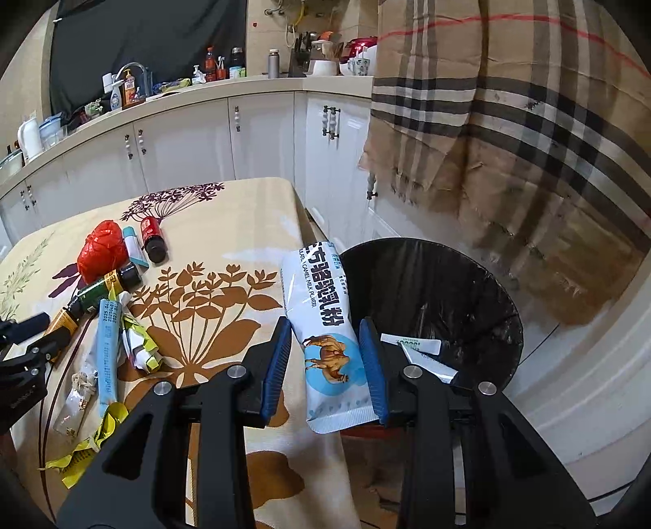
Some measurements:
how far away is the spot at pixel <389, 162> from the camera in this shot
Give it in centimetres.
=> Looks like 49.2 centimetres.
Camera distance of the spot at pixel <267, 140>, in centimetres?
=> The spot at pixel <267, 140> sits about 102.5 centimetres away.
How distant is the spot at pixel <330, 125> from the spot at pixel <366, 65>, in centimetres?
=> Around 31.6 centimetres.
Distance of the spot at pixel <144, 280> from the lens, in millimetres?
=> 191 millimetres from the camera.
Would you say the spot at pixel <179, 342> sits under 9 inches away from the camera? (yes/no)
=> yes
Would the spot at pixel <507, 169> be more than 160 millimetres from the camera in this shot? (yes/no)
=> yes
